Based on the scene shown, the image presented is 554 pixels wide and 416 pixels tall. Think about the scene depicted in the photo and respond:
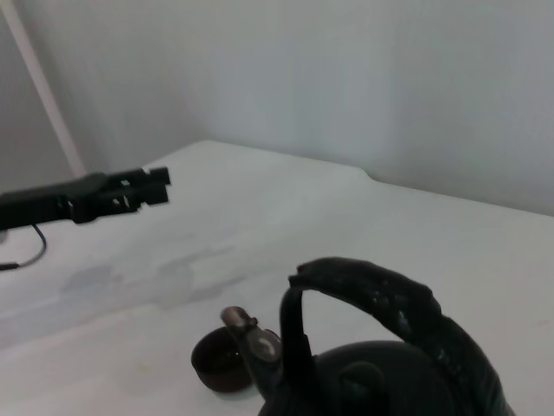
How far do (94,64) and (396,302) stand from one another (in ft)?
4.290

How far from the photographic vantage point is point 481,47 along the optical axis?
0.511 meters

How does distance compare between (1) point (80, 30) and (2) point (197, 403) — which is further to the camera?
(1) point (80, 30)

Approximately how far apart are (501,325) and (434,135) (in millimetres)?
273

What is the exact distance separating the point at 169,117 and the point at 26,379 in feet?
2.465

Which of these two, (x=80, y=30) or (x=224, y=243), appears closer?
(x=224, y=243)

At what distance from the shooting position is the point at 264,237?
0.600 metres

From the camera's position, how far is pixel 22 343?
1.713 ft

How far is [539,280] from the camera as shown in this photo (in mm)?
422

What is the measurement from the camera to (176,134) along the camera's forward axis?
1147mm

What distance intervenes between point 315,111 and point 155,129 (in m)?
0.591

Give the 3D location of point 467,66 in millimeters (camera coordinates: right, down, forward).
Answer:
(185, -144, 531)

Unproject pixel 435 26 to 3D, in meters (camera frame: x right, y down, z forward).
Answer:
(0.155, -0.186, 0.538)

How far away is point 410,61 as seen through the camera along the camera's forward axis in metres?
0.582

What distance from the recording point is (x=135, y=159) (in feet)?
4.689

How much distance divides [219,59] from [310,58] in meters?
0.229

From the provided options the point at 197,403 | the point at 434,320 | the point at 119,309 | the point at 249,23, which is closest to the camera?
the point at 434,320

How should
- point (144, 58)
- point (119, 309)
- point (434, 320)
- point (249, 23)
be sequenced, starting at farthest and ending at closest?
1. point (144, 58)
2. point (249, 23)
3. point (119, 309)
4. point (434, 320)

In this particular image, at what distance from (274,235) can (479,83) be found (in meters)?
0.267

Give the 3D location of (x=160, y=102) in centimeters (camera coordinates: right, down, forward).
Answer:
(-26.4, -22.9, 113.2)

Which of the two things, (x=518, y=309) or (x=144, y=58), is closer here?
(x=518, y=309)

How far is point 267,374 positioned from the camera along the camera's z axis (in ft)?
0.873

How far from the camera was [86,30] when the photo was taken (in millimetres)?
1257
